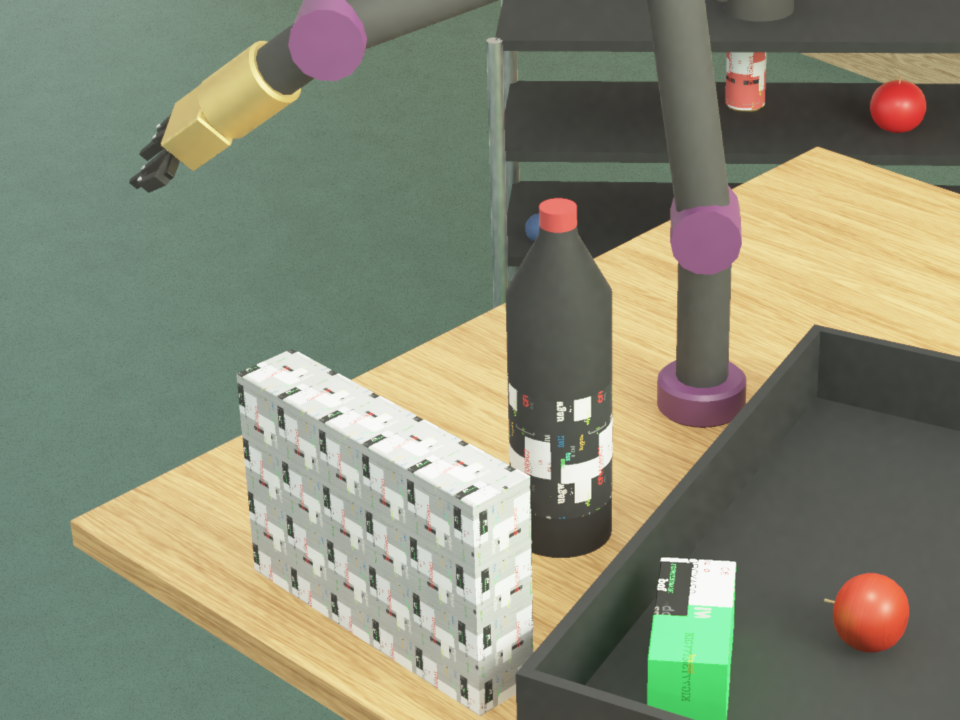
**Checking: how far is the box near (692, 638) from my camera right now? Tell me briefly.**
Roughly 5.5 feet from the viewpoint.

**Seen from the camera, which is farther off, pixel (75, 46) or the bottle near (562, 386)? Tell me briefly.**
Looks like pixel (75, 46).

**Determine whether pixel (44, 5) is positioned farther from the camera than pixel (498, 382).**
yes

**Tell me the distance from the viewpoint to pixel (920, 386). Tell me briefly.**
6.7 feet from the camera.

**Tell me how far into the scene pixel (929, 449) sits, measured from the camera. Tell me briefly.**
About 6.7 feet from the camera.

